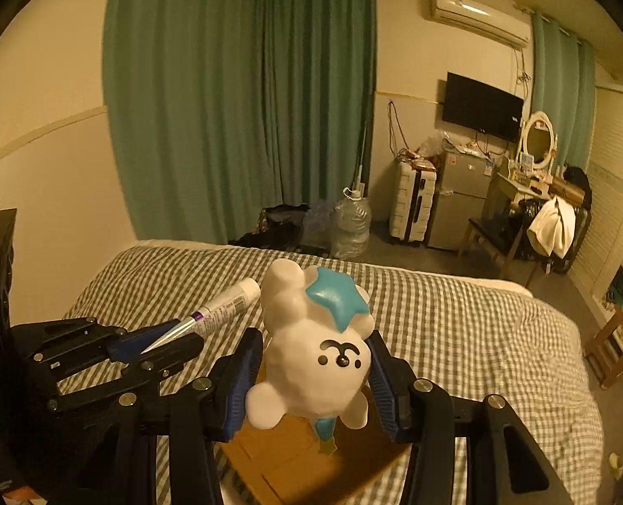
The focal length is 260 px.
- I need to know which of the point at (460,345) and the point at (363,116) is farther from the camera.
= point at (363,116)
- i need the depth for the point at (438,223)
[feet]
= 6
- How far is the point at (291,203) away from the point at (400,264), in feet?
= 4
